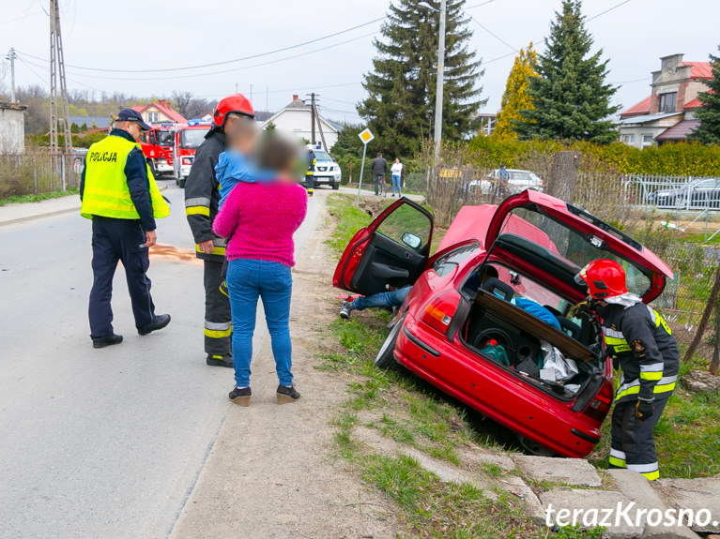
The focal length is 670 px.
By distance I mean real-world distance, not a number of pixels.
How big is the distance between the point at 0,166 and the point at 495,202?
1319 centimetres

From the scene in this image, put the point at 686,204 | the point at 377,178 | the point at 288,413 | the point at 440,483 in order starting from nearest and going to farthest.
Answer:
1. the point at 440,483
2. the point at 288,413
3. the point at 686,204
4. the point at 377,178

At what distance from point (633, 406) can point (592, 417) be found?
0.96 ft

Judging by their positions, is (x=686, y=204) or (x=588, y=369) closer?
(x=588, y=369)

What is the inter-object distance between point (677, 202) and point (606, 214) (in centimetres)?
1397

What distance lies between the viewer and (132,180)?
218 inches

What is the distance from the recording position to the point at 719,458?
516 centimetres

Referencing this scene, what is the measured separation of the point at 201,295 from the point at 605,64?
35.0 m

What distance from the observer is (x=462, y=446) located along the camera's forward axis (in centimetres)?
452

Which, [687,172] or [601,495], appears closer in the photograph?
[601,495]

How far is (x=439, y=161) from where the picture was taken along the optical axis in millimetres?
17556

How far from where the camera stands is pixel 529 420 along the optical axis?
4831 millimetres

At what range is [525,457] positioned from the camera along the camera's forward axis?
445 centimetres

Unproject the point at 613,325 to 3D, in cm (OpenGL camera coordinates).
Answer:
(185, -41, -492)

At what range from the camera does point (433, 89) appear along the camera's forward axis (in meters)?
42.9

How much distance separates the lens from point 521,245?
18.5 feet

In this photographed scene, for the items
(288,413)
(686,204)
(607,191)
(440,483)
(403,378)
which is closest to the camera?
(440,483)

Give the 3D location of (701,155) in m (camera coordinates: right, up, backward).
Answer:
(16.21, 5.43, -32.00)

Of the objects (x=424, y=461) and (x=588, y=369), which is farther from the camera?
(x=588, y=369)

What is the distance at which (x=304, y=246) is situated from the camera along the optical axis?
12.9m

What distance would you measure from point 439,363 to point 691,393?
3297 millimetres

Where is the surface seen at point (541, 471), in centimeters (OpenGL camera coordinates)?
(112, -125, -414)

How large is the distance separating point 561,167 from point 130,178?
6.80m
